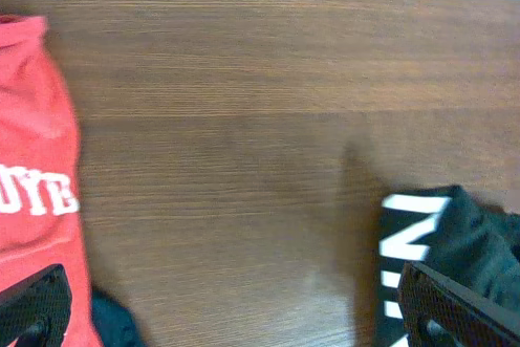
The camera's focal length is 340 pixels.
the black garment at [111, 317] lateral displacement (centimetres; count left as positive) ... 11.4
up/down move to align with the black garment at [111, 317] (tool frame) (centimetres; use signs: + is down) ... 19.1
end effector to the black garment at [111, 317] axial (centimetres) ... 14.3
